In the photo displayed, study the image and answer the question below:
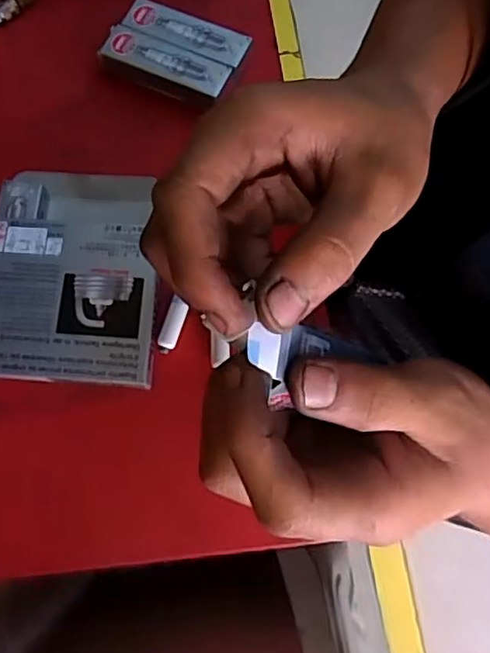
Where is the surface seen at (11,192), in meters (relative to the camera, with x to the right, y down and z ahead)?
(-0.138, -0.079, 0.329)

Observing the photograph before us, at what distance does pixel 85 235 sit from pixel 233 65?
0.464 ft

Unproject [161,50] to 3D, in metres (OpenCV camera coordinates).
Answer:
(-0.052, -0.176, 0.346)

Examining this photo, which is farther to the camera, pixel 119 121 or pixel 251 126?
pixel 119 121

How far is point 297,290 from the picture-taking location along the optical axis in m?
0.194

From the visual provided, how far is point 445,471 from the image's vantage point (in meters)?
0.232

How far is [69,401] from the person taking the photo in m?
0.336

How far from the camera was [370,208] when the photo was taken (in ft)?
0.653

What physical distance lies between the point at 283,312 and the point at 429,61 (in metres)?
0.150

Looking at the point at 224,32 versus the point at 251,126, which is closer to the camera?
the point at 251,126

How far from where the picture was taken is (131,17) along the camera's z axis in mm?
350

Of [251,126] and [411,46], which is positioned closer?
[251,126]

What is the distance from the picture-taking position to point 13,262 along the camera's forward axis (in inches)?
12.74

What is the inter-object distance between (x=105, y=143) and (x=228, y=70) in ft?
0.294

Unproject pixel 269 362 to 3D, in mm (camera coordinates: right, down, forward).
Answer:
(8, 10, 205)

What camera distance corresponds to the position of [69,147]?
350 millimetres

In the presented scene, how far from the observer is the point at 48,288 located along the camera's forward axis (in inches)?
12.65

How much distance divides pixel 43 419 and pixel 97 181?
0.142 metres

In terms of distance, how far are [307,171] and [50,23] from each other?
0.906 ft

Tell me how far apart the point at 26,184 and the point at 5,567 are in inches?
7.99

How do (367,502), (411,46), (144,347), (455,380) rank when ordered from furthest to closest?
(144,347)
(411,46)
(455,380)
(367,502)

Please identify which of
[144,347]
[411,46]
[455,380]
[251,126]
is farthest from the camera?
[144,347]

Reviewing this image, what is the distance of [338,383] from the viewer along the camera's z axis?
21.0 cm
